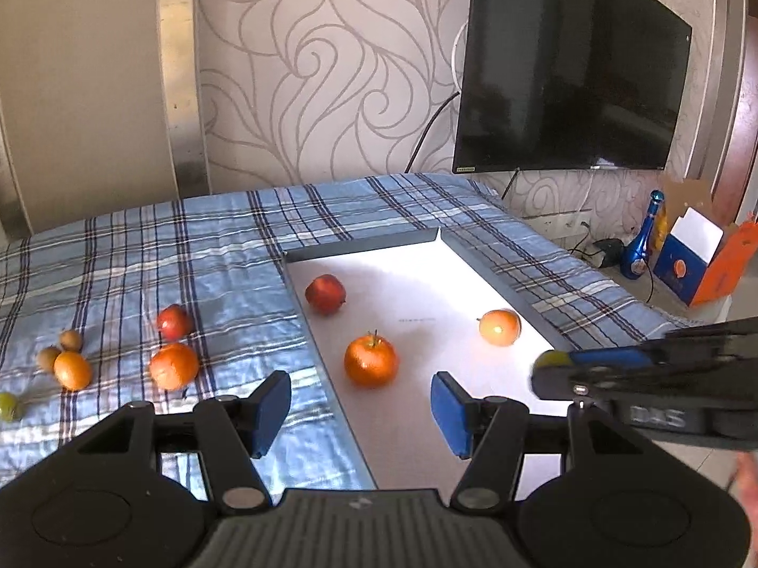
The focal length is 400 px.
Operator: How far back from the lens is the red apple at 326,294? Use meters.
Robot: Roughly 0.35 m.
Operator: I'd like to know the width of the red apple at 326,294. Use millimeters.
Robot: Roughly 35 mm.
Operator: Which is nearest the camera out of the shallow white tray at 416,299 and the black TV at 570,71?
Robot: The shallow white tray.
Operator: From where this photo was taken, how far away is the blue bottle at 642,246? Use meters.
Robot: Roughly 1.05 m.
